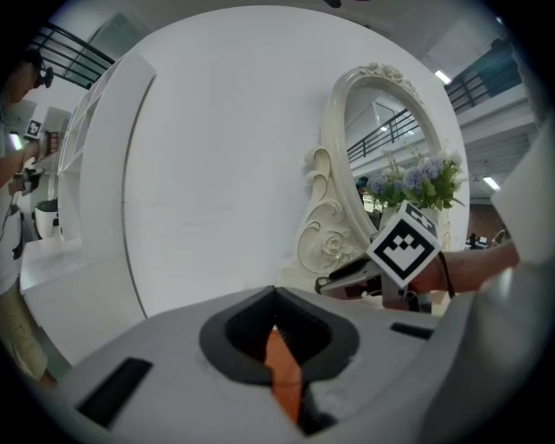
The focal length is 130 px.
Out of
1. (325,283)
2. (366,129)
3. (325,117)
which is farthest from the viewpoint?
(366,129)

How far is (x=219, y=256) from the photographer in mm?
420

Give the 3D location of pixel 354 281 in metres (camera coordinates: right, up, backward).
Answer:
(0.112, -0.086, -0.167)

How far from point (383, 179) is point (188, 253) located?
0.73m

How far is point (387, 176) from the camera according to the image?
1.128ft

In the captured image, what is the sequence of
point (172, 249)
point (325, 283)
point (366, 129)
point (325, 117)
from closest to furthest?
point (325, 283), point (325, 117), point (366, 129), point (172, 249)

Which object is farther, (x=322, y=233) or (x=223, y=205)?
(x=223, y=205)

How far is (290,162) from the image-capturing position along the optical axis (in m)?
0.35

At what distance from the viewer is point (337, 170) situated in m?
0.28

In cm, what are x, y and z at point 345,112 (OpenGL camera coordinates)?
(18.2, 29.6, -27.1)

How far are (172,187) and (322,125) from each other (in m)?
0.54

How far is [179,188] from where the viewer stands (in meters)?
0.41

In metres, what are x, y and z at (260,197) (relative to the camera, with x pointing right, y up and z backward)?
(-0.050, 0.072, -0.382)

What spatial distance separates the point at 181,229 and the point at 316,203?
1.534ft

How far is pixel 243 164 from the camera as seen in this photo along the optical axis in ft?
1.23

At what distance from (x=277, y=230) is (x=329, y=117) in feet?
1.12

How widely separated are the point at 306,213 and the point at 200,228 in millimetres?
356

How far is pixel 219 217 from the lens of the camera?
40.5cm

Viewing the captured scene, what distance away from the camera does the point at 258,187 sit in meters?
0.38

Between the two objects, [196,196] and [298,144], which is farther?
[196,196]

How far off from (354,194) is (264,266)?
0.33m

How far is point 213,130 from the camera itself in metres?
0.37
